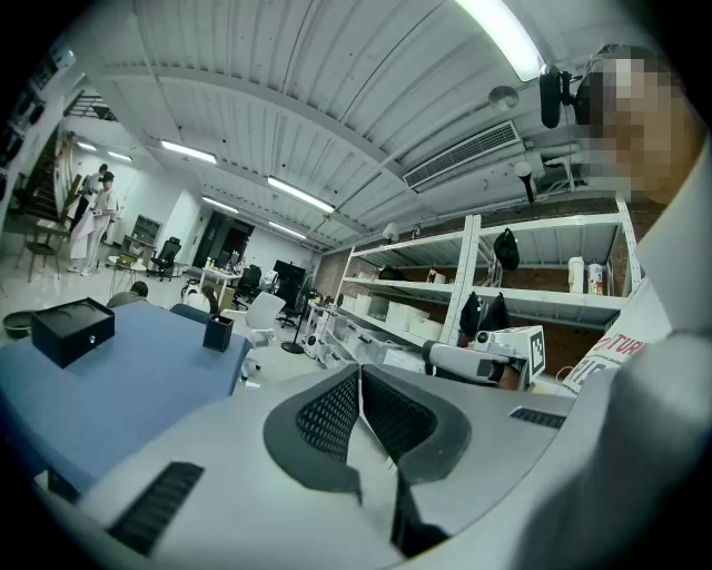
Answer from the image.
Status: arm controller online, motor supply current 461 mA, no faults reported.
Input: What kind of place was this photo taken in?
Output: It was taken indoors in a large open office or workshop.
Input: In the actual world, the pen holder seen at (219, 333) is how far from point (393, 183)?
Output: about 2.5 meters
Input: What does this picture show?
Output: A wide fisheye view of a workshop-like office, with gripper jaws in the foreground, a blue-topped table, shelving, chairs and several people.
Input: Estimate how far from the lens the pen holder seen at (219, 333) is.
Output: about 0.5 meters
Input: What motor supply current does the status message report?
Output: The motor supply current is 461 mA.
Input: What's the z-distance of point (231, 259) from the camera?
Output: about 3.8 meters
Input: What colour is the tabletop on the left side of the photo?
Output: The tabletop is blue.
